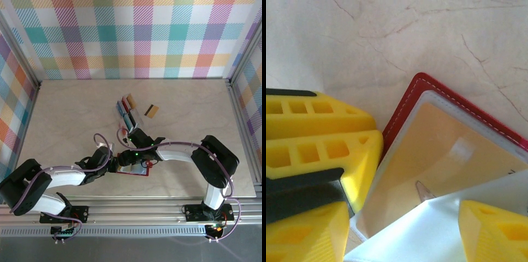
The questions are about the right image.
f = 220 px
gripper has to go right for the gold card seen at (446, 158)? yes
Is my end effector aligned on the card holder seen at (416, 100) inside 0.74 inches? no
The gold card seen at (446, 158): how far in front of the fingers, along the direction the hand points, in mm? 18
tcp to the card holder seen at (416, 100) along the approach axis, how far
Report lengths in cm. 4.1
